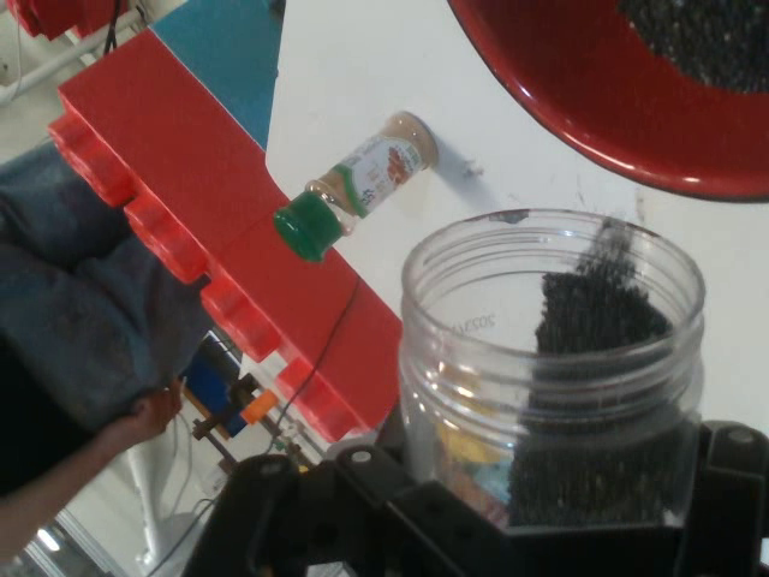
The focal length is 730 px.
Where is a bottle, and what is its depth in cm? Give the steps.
Pixel: (334, 201)
Opposite edges: (287, 244), (425, 128)
Apparent size = sqrt((425 - 287)^2 + (244 - 128)^2) = 180 px
Physical size ≈ 10.3 cm
Distance from the camera = focal length * physical size / apparent size = 730 * 10.3 / 180 = 41.8 cm
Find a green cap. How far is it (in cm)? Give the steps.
Pixel: (308, 225)
Opposite edges: (290, 203), (327, 249)
Apparent size = sqrt((327 - 290)^2 + (249 - 203)^2) = 59 px
Physical size ≈ 3.2 cm
Distance from the camera = focal length * physical size / apparent size = 730 * 3.2 / 59 = 39.6 cm
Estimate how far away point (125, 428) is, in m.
1.062
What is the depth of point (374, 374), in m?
0.923
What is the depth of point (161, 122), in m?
0.948
